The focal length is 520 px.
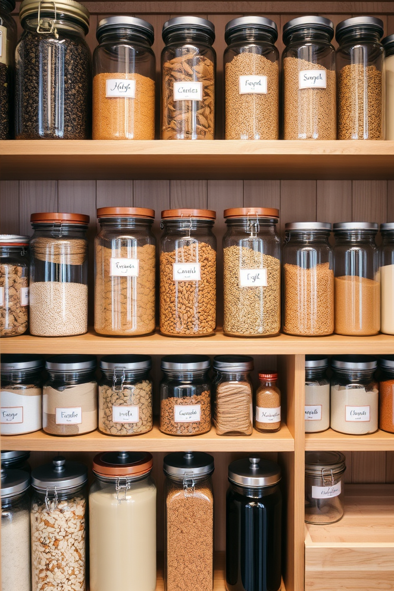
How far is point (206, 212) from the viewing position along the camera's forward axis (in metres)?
1.07

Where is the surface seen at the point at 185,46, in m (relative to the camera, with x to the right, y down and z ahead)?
(-0.02, -0.49, 1.04)

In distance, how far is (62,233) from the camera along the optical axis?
110 centimetres

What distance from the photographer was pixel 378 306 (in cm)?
108

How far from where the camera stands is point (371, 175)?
124 cm

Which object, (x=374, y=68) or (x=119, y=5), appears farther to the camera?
(x=119, y=5)

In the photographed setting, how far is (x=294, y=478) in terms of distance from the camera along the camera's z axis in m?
1.05

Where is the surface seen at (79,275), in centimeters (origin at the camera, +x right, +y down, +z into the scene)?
(-25, -4, 111)

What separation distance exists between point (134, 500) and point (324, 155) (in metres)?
0.79

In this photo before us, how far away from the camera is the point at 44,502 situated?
43.2 inches

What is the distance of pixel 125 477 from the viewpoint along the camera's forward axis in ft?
3.53

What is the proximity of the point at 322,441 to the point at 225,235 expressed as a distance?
0.47 m

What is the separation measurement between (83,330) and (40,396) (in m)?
0.17

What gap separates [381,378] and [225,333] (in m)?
0.36

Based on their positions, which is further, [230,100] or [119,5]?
[119,5]

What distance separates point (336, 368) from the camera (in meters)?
1.11

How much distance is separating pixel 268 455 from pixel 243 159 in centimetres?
74

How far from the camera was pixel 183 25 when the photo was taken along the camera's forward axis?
1.02 metres

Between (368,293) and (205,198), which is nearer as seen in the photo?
(368,293)

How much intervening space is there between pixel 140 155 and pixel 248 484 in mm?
706

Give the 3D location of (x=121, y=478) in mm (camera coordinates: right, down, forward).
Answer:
(-153, 371, 1077)
